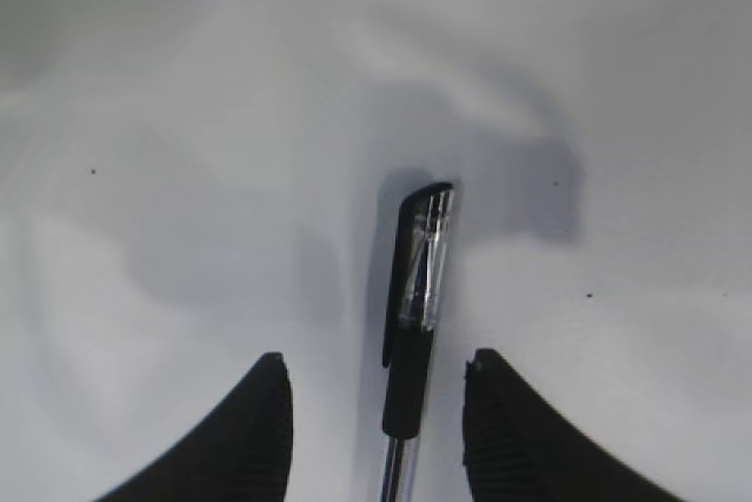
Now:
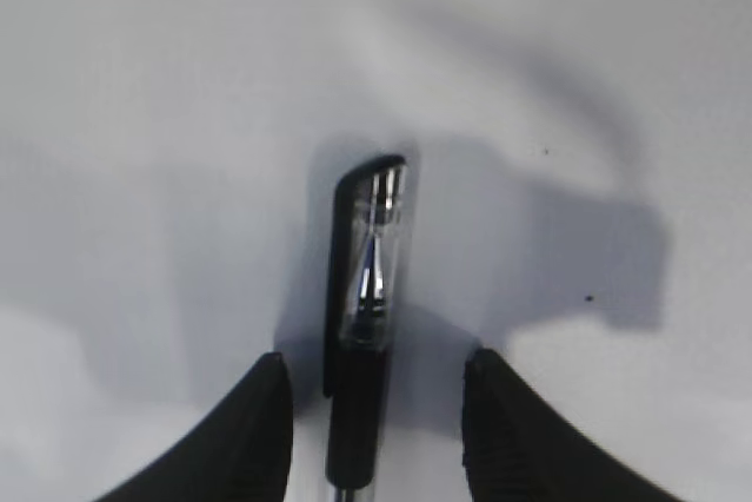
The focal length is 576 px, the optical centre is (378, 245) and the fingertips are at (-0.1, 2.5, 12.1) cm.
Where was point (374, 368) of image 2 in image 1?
[424, 344]
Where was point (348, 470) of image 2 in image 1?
[402, 421]
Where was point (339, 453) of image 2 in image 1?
[393, 410]
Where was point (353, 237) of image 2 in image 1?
[413, 241]
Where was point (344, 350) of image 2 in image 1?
[401, 328]
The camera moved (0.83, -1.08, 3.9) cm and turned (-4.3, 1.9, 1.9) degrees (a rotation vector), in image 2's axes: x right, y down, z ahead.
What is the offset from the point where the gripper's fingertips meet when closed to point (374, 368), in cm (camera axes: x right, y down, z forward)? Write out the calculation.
Same point in image 1: (424, 344)
Lens distortion: small
Corrected for the turn = (424, 344) rotated by (4.3, -1.9, -1.9) degrees = (407, 299)
Shift in y = 299 - 368 = -69 px
Pixels from centre = 299 - 245 = 54 px
Depth = (focal length · move down - pixels from centre · move ahead) / shift = (576 · (-1.08) - 54 · 3.9) / (-69) = (-622.08 - 210.6) / (-69) = -832.68 / (-69) = 12.1 cm
Right of the camera = (x - centre x) · depth / focal length = (374 - 378) · 12.1 / 576 = -0.1 cm
Down from the camera = (y - centre y) · depth / focal length = (368 - 245) · 12.1 / 576 = 2.6 cm
From the fingertips = (right, down, depth) - fingertips = (-0.1, 2.6, 12.1) - (-0.1, 2.5, 12.1) = (0.0, 0.1, 0.0) cm
Would the fingertips close on that exact spot? yes
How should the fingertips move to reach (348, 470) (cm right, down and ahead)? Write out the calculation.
Same point in image 1: (402, 421)
Lens distortion: small
Corrected for the turn = (402, 421) rotated by (4.3, -1.9, -1.9) degrees = (388, 374)
Shift in y = 374 - 470 = -96 px
Pixels from centre = 374 - 245 = 129 px
Depth = (focal length · move down - pixels from centre · move ahead) / shift = (576 · (-1.08) - 129 · 3.9) / (-96) = (-622.08 - 503.1) / (-96) = -1125.18 / (-96) = 11.7 cm
Right of the camera = (x - centre x) · depth / focal length = (348 - 378) · 11.7 / 576 = -0.6 cm
Down from the camera = (y - centre y) · depth / focal length = (470 - 245) · 11.7 / 576 = 4.6 cm
From the fingertips = (right, down, depth) - fingertips = (-0.6, 4.6, 11.7) - (-0.1, 2.5, 12.1) = (-0.5, 2.1, -0.4) cm
Would the fingertips close on that exact spot? maybe
